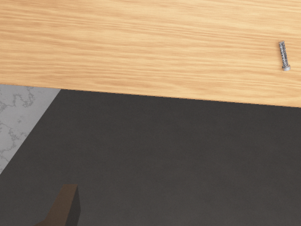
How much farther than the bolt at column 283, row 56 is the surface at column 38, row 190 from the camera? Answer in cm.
31.1 centimeters
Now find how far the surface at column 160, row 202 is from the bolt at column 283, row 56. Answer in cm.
45.0 centimeters
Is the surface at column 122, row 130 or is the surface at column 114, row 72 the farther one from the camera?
The surface at column 122, row 130
